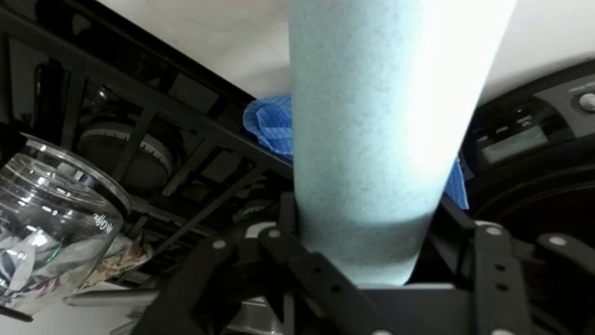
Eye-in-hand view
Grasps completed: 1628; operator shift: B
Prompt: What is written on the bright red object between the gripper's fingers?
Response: The object between the gripper's fingers is pale blue-green rather than red, and no writing can be seen on it.

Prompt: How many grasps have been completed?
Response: 1628 grasps have been completed.

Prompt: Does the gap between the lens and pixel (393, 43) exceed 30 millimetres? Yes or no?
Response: yes

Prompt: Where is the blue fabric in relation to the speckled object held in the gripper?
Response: The blue fabric is behind the speckled object, showing on both sides of it.

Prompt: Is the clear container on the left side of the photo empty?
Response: No, there are things visible inside the clear container.

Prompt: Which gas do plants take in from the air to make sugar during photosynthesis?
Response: Carbon dioxide

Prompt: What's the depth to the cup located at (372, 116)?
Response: 99 millimetres

